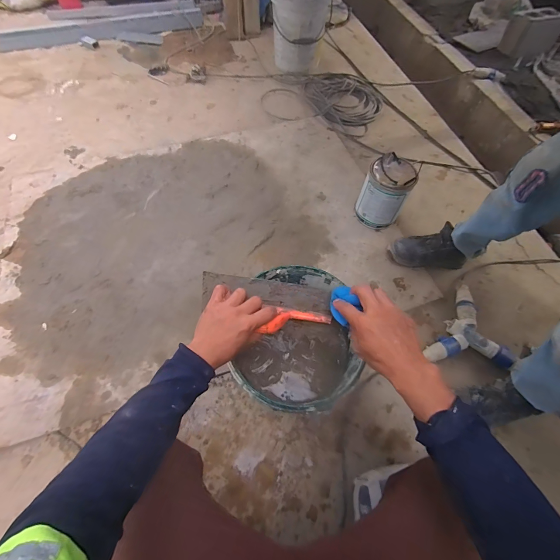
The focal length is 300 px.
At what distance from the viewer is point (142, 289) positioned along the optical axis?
0.972 m

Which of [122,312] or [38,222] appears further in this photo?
[38,222]

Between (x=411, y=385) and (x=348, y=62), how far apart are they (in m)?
1.940

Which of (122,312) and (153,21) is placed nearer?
(122,312)

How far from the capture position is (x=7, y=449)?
76.4cm

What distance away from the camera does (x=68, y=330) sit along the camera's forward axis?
2.977 feet

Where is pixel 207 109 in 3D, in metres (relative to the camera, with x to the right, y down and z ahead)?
(-0.370, -0.871, 1.525)

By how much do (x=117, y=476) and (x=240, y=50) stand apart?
210.6cm

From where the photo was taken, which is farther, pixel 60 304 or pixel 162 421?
pixel 60 304

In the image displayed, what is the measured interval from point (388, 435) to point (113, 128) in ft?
5.531

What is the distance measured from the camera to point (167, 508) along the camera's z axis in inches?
18.48

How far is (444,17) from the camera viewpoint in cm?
205.1

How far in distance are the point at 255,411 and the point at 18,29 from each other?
2668mm

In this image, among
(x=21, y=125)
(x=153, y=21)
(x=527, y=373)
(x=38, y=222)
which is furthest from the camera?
(x=153, y=21)

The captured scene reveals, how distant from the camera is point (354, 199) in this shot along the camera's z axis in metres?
1.206

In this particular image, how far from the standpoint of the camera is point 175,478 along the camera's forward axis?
49.4 centimetres

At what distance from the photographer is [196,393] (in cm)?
44.4

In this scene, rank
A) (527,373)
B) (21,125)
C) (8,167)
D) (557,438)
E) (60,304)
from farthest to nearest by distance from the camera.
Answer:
(21,125) → (8,167) → (60,304) → (557,438) → (527,373)

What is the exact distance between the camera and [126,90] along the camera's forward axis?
158.3cm

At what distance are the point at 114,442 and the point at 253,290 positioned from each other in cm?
30.7

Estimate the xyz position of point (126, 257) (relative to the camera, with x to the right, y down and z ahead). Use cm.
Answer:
(-53.1, -7.9, 103.5)

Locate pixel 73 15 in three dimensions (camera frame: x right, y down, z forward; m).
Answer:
(-1.332, -1.713, 1.933)

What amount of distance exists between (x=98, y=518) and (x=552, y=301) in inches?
52.53
